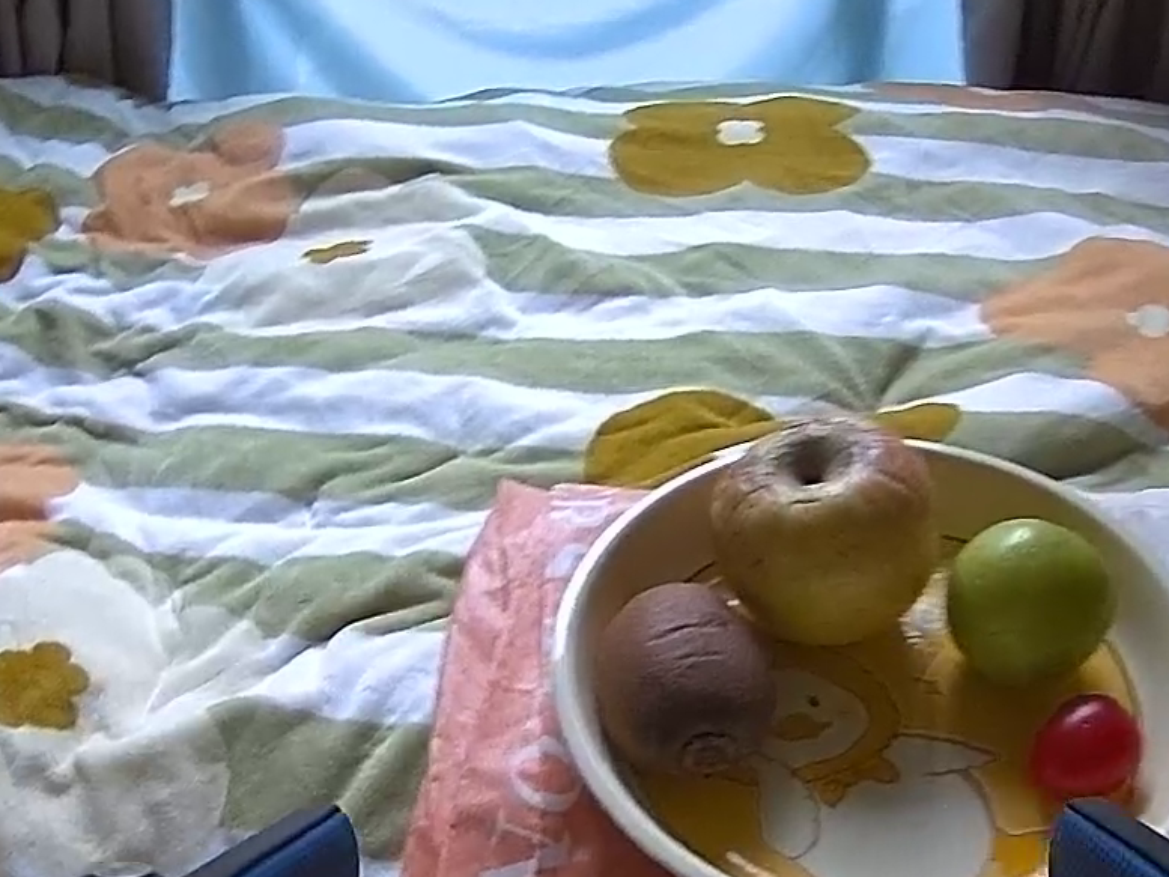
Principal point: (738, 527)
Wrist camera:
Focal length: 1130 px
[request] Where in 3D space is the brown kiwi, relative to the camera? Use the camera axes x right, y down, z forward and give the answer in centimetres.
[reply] (-0.6, 2.9, 30.6)
